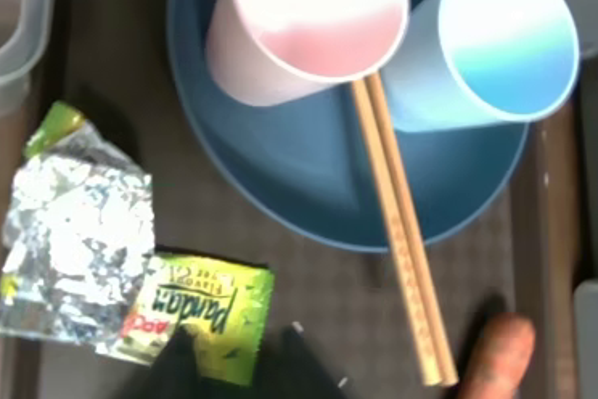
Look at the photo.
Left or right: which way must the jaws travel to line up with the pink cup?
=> Right.
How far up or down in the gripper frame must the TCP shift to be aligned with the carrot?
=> 5.6 inches down.
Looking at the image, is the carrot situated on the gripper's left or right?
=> Right.
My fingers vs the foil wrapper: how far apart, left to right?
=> 2.6 inches to the left.
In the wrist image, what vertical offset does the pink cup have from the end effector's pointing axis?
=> 1.1 inches up.
